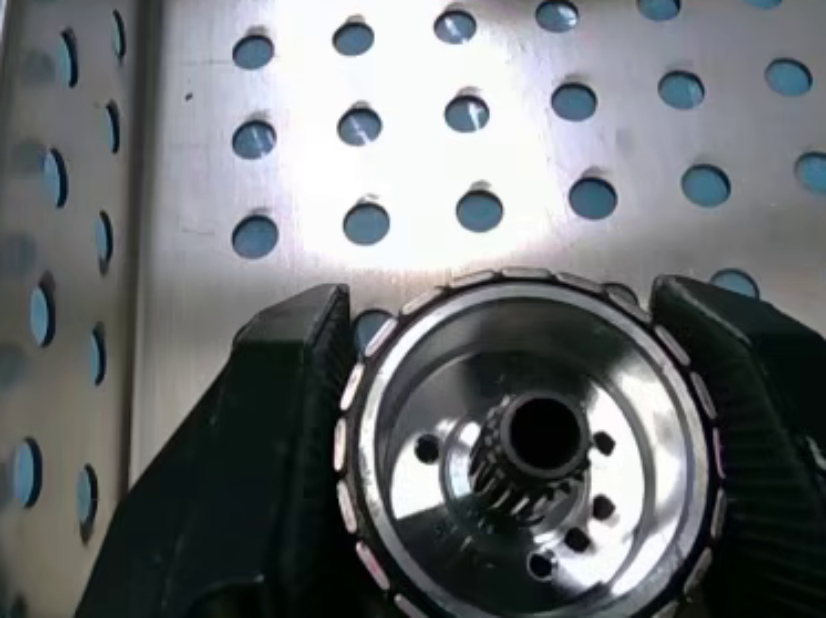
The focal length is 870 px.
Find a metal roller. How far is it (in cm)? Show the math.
Pixel: (532, 461)
Edges: (339, 470), (716, 470)
Apparent size = 716 − 339 = 377 px
Real size ≈ 3.4 cm
Distance = focal length × real size ÷ apparent size = 870 × 3.4 ÷ 377 = 7.8 cm
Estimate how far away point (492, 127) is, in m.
0.128
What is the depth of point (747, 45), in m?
0.131
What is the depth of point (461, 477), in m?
0.082
